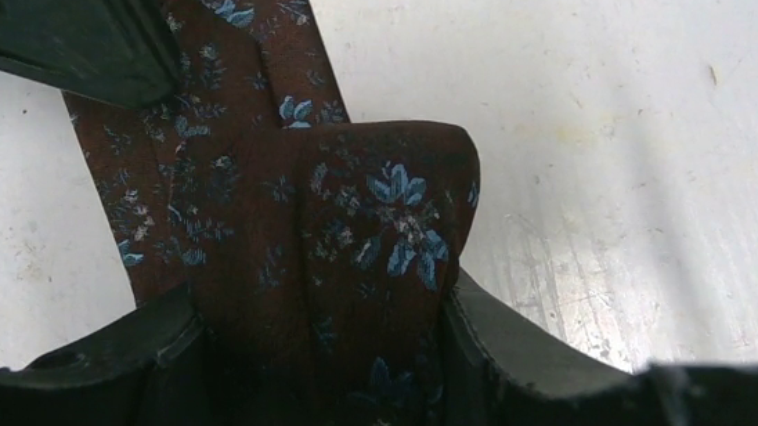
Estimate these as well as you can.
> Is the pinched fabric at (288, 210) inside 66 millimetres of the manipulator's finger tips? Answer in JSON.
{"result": true}
